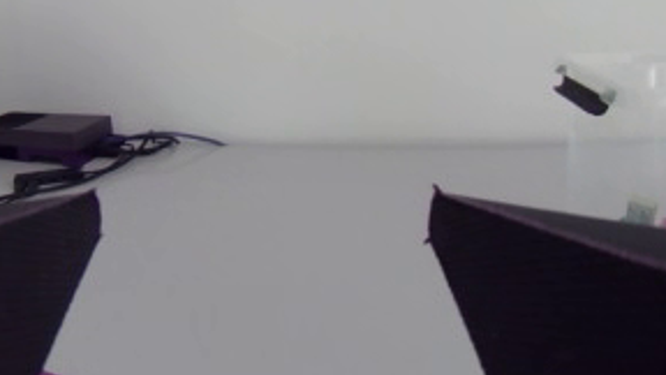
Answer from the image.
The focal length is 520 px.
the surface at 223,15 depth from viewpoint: 30.2 inches
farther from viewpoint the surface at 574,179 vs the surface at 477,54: the surface at 477,54
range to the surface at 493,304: 3.5 inches
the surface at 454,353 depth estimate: 14.3 inches
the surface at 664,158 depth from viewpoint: 13.5 inches
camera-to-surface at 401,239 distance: 21.0 inches
